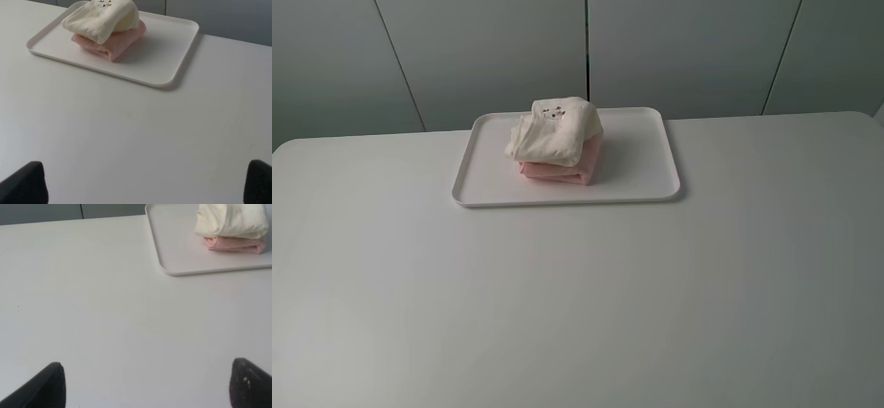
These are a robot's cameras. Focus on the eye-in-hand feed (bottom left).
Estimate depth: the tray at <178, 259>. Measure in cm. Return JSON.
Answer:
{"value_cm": 55}
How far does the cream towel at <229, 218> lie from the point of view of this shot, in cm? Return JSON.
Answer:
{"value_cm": 52}
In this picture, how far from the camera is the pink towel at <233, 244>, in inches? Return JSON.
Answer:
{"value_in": 22}
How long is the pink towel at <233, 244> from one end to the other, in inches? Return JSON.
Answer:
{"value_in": 5}
